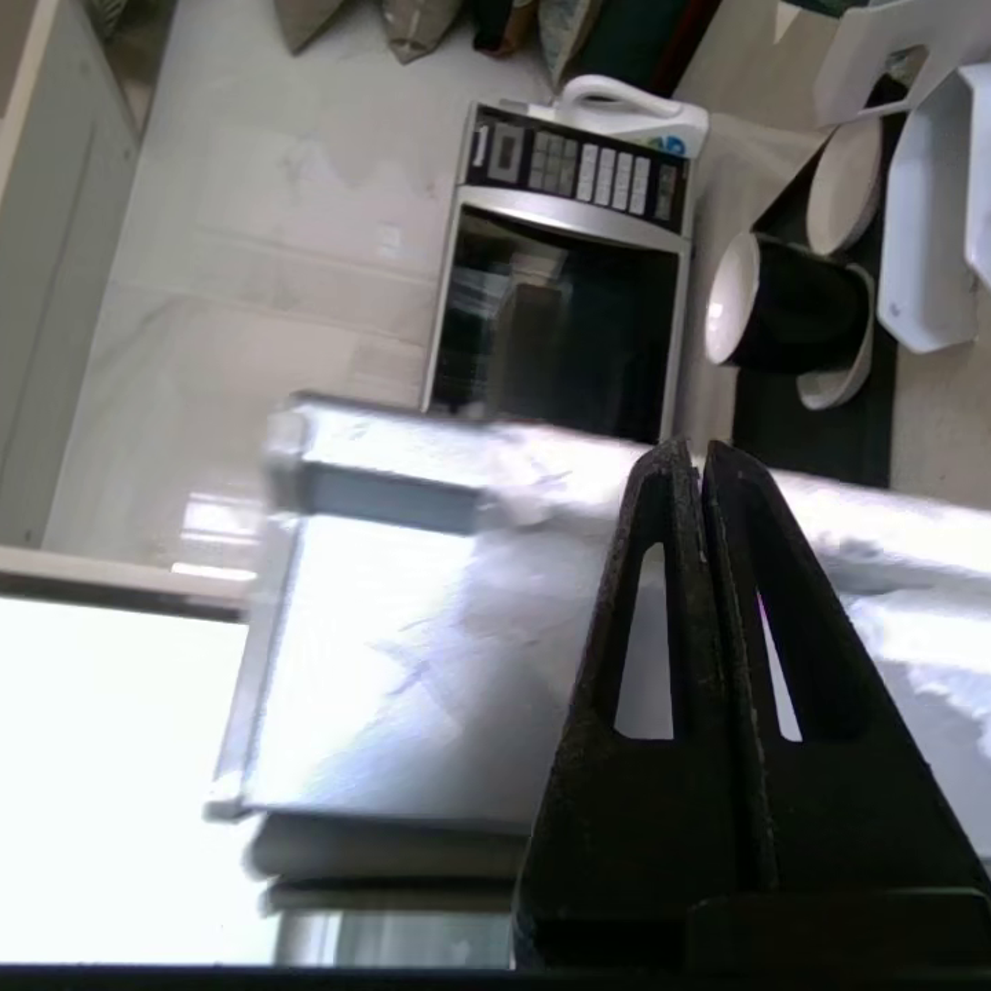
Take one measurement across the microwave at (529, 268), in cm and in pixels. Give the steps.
Physical size ~ 27.3 cm
Edges: (444, 257), (687, 291)
Size in the image = sqrt((687 - 444)**2 + (291 - 257)**2) = 245 px
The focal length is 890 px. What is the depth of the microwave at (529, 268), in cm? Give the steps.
Distance = focal length * physical size / size in the image = 890 * 27.3 / 245 = 99.2 cm
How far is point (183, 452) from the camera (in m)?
1.288
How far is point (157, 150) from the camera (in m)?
1.351
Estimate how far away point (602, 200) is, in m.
0.996
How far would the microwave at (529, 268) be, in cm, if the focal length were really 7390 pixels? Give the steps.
Distance = focal length * physical size / size in the image = 7390 * 27.3 / 245 = 823.5 cm
